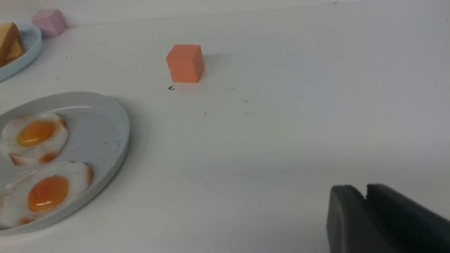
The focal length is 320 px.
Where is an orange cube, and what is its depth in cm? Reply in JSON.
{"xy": [185, 63], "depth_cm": 39.1}
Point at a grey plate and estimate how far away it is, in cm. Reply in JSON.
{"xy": [105, 119], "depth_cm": 36.9}
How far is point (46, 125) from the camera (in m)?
0.360
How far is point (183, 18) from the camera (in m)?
0.553
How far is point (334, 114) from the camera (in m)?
0.340
